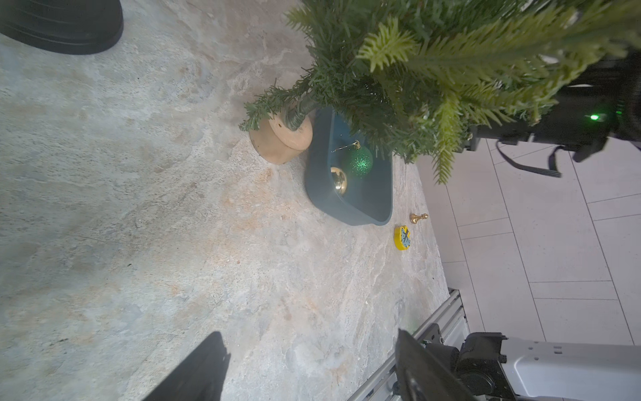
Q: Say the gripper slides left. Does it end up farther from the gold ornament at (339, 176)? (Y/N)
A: Y
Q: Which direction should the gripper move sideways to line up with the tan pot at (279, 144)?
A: Left
